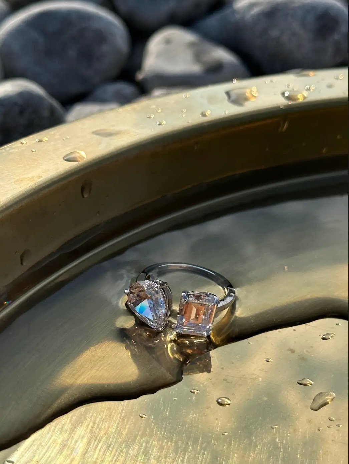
The smooth gray stone seen at x=186, y=61 is more remote from the camera than the ring seen at x=190, y=302 by 17.5 cm.
In camera coordinates, the pear cut gemstone has a depth of 16.0 cm.
From the camera's viewpoint, the farther of the water droplet seen at x=241, y=96 and the point at x=155, y=273 is the water droplet seen at x=241, y=96.
The estimated distance from the point at x=298, y=356 to the ring seen at x=190, y=302 is 2.4 cm.
The camera is separated from the point at x=83, y=234 by 17.6 cm.
